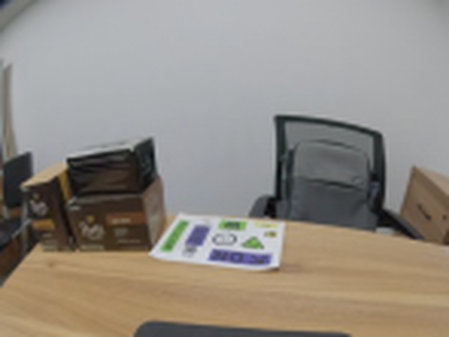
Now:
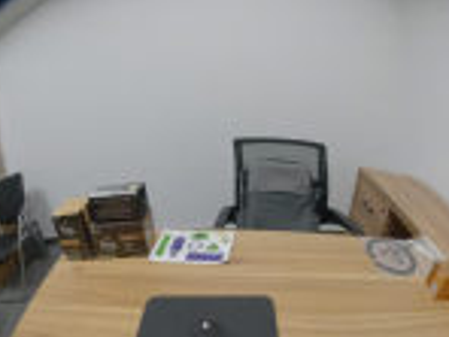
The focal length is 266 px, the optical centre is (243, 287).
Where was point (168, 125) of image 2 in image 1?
[195, 106]
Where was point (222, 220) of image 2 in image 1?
[259, 211]
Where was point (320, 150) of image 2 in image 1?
[375, 138]
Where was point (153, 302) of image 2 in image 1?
[148, 330]
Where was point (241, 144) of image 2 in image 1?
[283, 121]
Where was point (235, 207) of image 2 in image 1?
[274, 198]
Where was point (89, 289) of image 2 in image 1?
[56, 297]
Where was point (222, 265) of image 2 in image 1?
[269, 273]
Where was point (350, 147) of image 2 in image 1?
[397, 145]
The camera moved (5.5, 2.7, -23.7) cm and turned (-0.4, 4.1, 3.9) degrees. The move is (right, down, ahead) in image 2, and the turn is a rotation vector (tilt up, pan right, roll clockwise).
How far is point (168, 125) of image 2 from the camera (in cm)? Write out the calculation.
In image 1: (195, 106)
Lens distortion: too large to triangulate
Depth by eye ≈ 145.9 cm
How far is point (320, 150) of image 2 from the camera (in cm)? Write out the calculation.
In image 1: (375, 138)
Lens distortion: too large to triangulate
Depth by eye ≈ 105.4 cm
